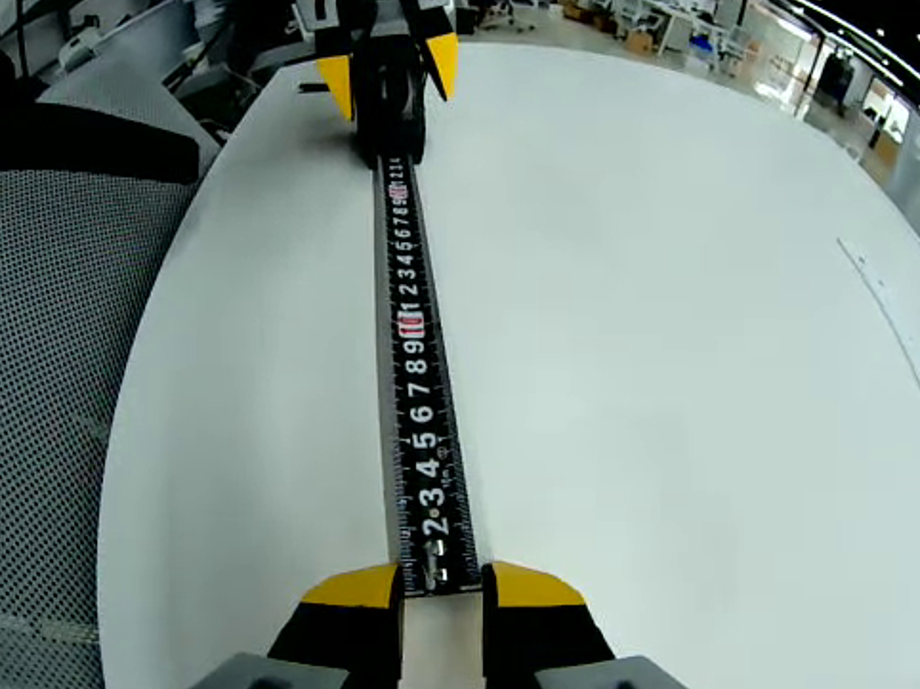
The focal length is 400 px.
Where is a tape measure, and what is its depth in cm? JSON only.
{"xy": [436, 552], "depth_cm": 11.9}
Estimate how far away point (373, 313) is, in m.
0.184
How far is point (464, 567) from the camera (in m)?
0.116
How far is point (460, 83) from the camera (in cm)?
33.6
